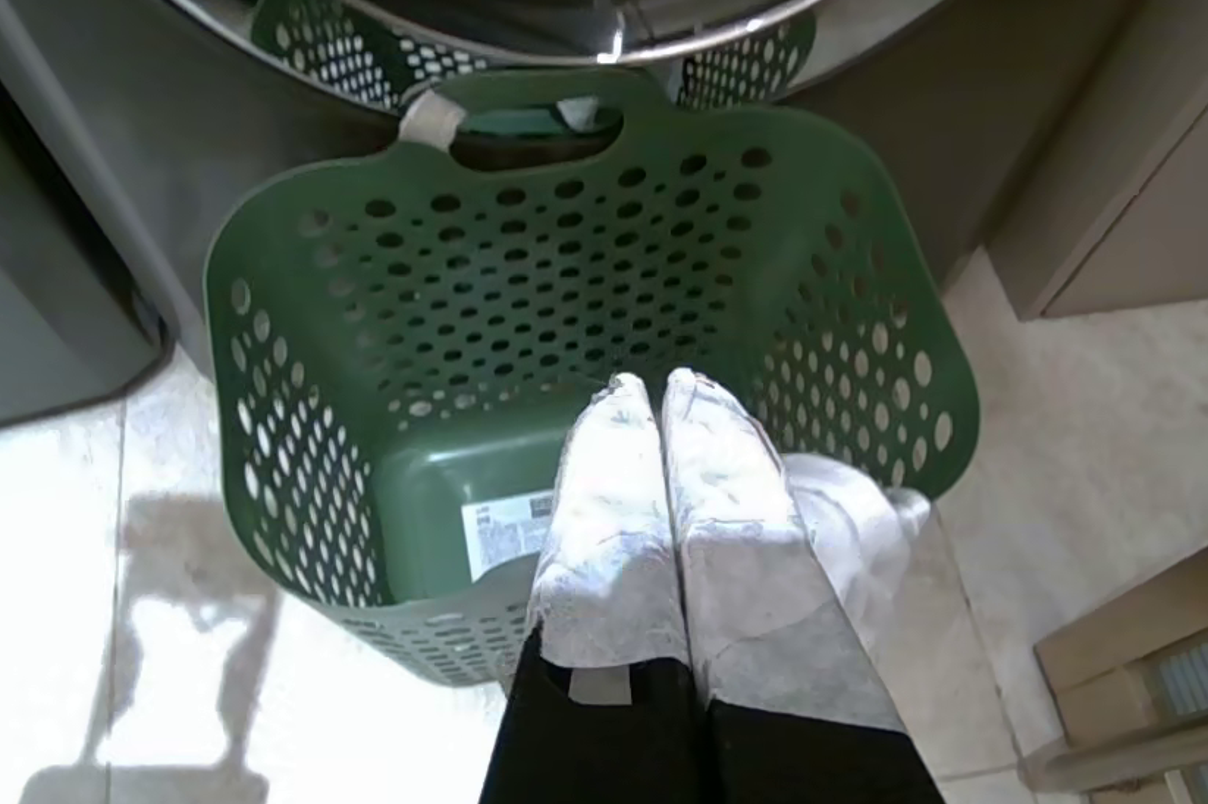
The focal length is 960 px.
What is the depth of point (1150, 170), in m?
0.685
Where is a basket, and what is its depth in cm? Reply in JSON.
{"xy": [435, 292], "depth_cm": 64.6}
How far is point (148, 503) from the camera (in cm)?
77.4
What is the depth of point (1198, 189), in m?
0.712
